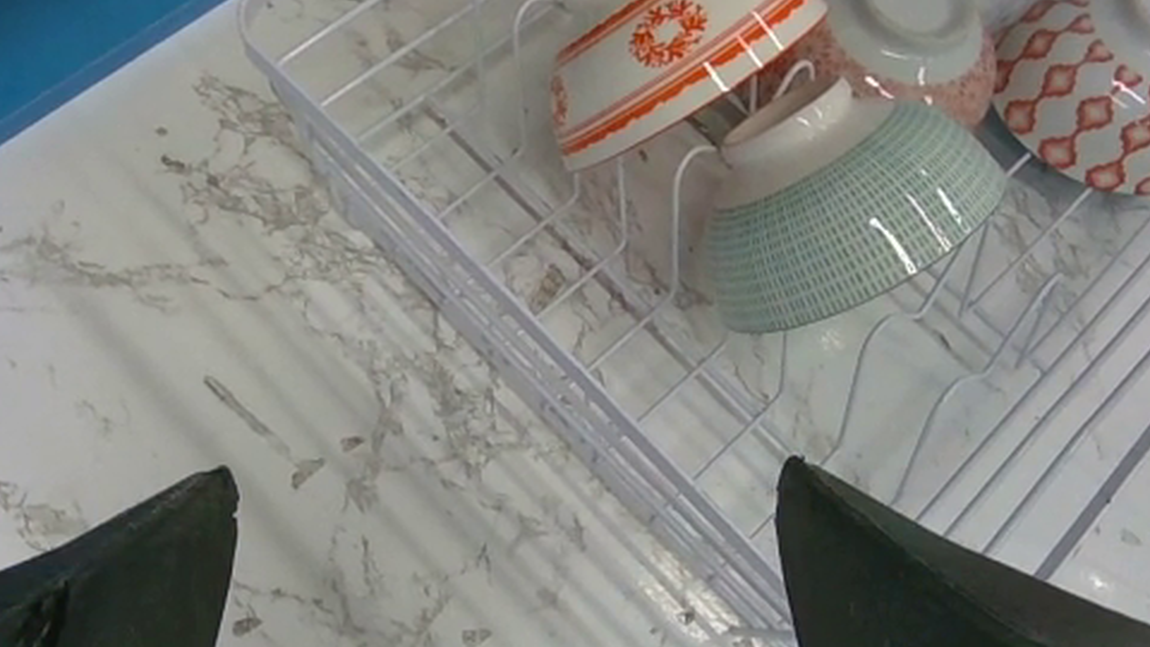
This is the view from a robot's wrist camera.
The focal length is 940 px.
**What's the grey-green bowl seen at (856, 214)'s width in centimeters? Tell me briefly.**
Roughly 10.1 cm.

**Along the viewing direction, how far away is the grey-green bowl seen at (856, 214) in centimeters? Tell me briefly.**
Around 30.0 cm.

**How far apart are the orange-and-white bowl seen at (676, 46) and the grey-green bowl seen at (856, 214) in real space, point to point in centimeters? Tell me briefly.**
Best guess: 8.1 cm.

